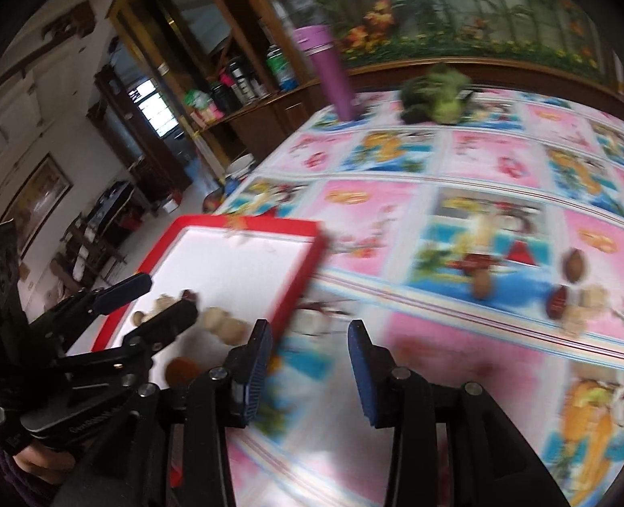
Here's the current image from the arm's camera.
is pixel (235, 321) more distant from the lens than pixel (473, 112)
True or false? false
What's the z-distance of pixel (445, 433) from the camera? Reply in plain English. The estimated depth of pixel (445, 433) from the camera is 3.8 in.
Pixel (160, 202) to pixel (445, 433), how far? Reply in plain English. The real-world distance between pixel (160, 202) and pixel (445, 433) is approximately 165.6 in.
